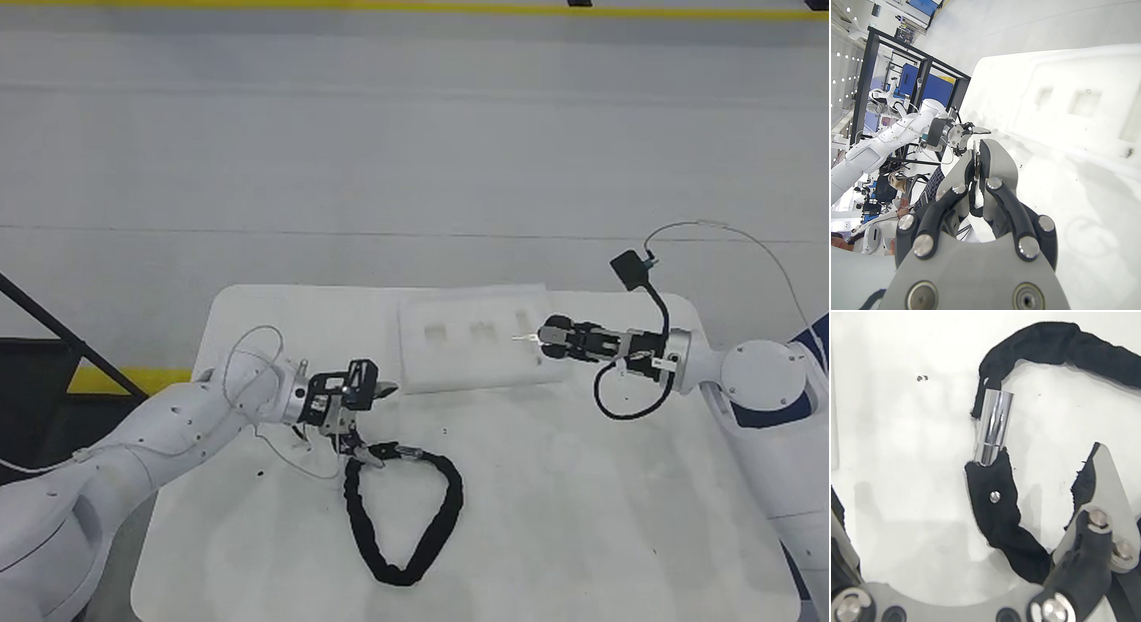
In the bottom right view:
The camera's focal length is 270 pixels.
### I'd like the real length of the chrome cylinder at 992,428, please. Give it in cm.
4.9 centimetres

### Width across the chrome cylinder at 992,428, please. Give it in cm.
2.0 centimetres

